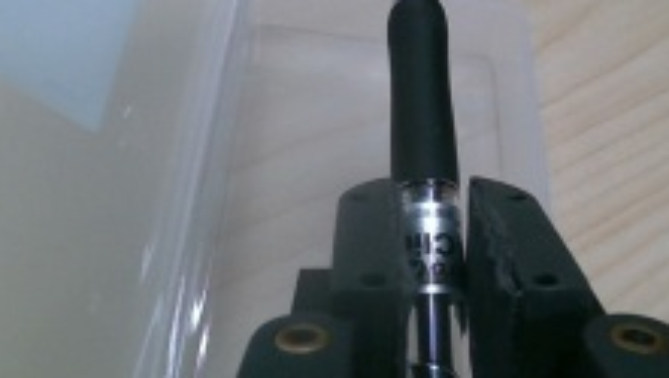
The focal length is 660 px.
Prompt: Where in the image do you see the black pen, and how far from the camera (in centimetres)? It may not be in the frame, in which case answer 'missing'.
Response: column 422, row 89, 11.3 centimeters

